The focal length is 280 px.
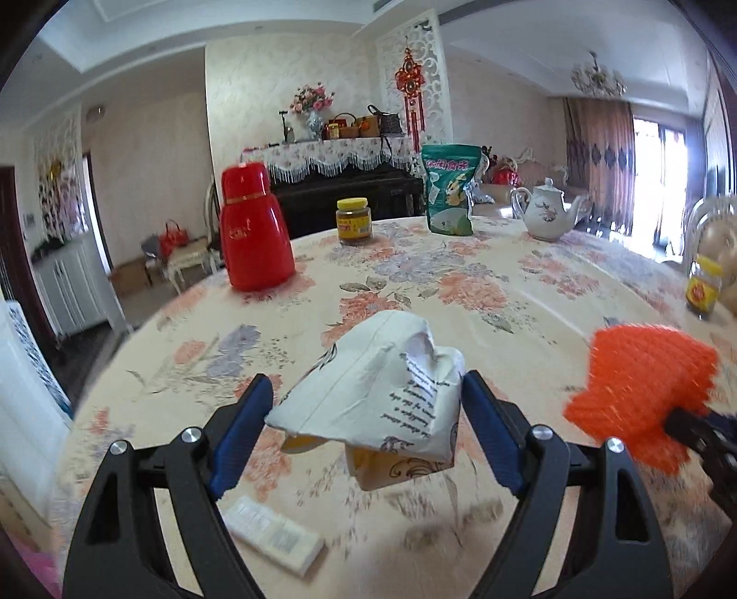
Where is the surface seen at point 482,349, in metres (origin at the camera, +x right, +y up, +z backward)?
(0.130, -0.051, -0.302)

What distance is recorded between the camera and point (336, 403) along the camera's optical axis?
0.089 m

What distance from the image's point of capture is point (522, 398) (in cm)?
22.9

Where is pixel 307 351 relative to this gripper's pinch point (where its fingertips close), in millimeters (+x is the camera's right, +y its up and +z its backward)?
(-71, -22, -197)

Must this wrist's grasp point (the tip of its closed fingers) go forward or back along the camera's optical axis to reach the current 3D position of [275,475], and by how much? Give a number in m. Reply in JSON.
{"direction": "forward", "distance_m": 0.053}

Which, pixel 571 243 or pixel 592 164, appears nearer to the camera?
pixel 571 243

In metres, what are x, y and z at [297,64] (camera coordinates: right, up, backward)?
(-0.662, 2.275, -1.923)

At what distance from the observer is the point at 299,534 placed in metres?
0.128

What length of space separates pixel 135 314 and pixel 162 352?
2854mm

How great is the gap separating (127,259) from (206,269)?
1.625m

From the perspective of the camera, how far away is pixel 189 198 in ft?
9.701

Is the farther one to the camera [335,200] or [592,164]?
[592,164]

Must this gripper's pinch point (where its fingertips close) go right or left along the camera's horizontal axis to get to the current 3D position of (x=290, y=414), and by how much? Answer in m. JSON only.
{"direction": "left", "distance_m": 0.026}

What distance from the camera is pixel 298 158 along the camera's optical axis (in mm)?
2051

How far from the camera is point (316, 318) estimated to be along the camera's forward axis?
15.47 inches

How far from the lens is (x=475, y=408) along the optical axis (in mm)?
94

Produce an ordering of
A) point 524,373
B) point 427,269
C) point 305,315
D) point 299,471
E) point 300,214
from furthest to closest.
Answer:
point 300,214 > point 427,269 > point 305,315 > point 524,373 > point 299,471

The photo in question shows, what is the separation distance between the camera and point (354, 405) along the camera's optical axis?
8.8 centimetres

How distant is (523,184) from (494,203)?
50.10 inches

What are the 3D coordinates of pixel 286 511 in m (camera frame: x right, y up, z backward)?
(-0.057, -0.146, -0.155)

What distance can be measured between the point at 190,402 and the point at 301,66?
2946 mm

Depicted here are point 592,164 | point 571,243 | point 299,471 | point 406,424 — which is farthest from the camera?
point 592,164

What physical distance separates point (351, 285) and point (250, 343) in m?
0.199

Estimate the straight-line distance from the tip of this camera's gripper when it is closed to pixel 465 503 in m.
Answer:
0.124

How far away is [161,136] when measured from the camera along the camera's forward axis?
2.418m

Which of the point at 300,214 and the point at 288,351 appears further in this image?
the point at 300,214

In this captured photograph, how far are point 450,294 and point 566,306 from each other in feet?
0.622
